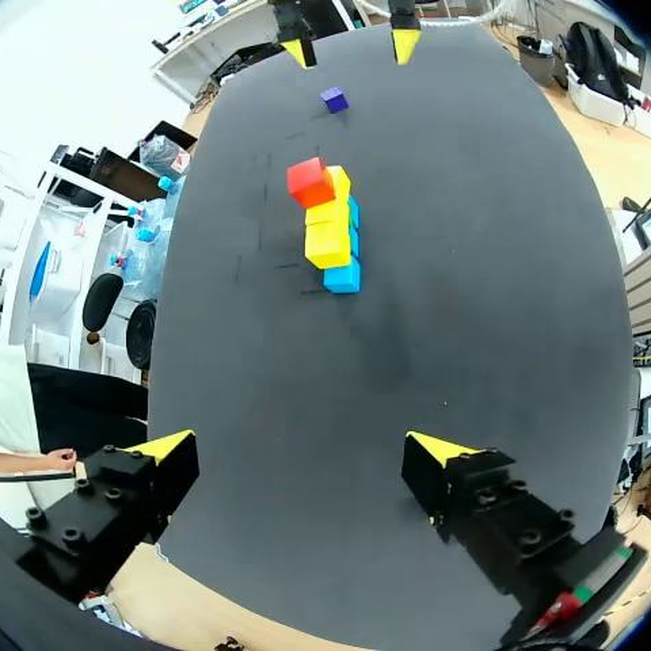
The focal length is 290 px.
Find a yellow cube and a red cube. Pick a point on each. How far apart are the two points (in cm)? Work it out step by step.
Yellow cube: at (328, 243), depth ~ 22.3 cm
Red cube: at (309, 183), depth ~ 20.4 cm
Offset in the image plane ~ 4.8 cm
Depth offset = 22.3 - 20.4 = 1.9 cm
Straight-line distance = sqrt(offset in the image plane**2 + depth offset**2) = sqrt(4.8**2 + 1.9**2) = 5.2 cm
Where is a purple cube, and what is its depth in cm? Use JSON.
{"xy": [334, 98], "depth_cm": 32.3}
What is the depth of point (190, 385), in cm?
39.2
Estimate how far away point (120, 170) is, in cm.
134.1
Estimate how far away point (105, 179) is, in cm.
126.4
